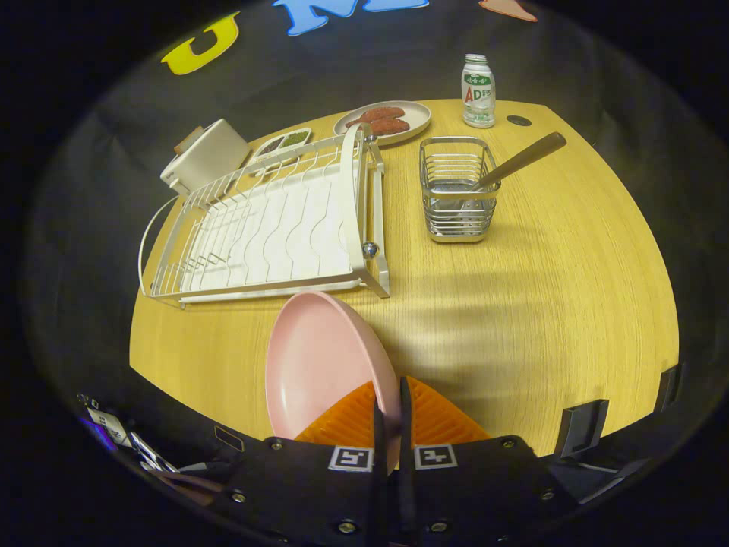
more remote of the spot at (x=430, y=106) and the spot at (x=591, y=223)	spot at (x=430, y=106)
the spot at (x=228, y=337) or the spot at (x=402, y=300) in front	spot at (x=402, y=300)
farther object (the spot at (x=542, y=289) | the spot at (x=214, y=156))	spot at (x=214, y=156)
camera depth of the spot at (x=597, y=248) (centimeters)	20.7
